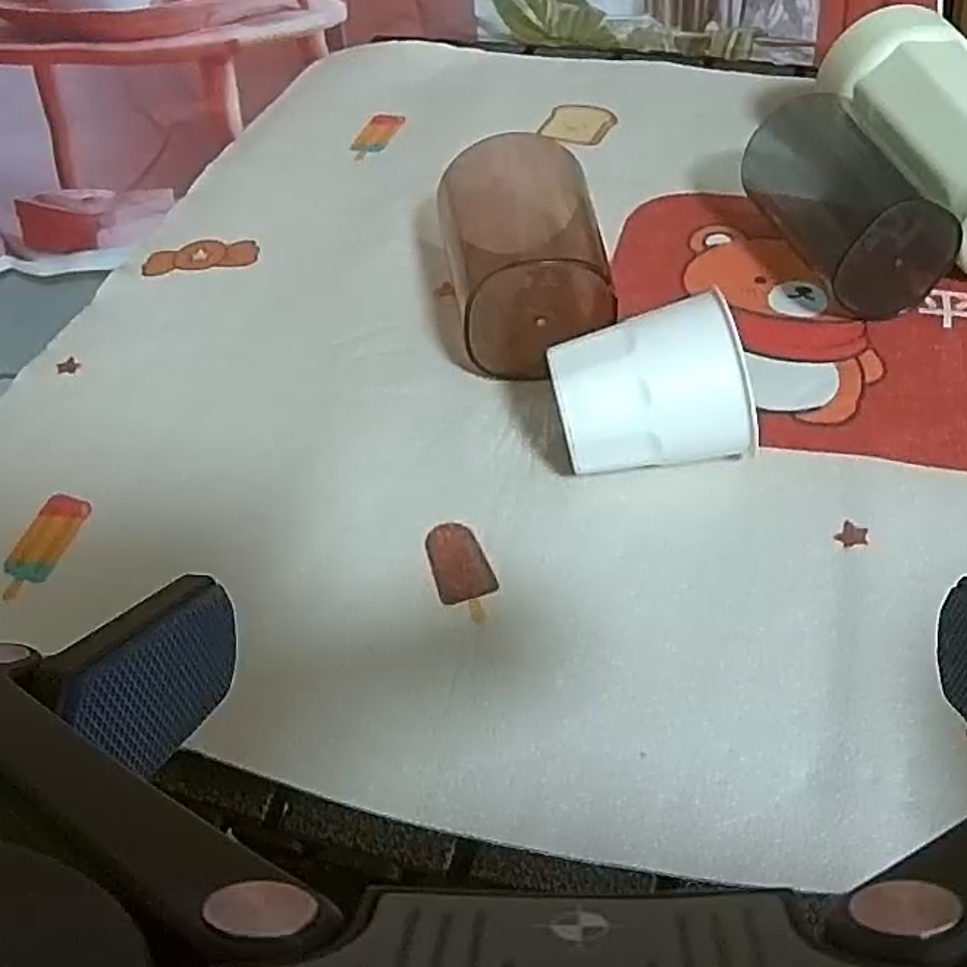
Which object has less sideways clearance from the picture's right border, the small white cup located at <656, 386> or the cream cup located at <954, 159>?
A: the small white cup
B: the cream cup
B: the cream cup
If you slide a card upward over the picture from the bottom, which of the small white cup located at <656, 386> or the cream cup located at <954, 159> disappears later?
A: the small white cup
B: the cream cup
B: the cream cup
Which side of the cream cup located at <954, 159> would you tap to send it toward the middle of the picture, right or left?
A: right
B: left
A: right
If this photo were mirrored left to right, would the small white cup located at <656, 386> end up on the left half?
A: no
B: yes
B: yes
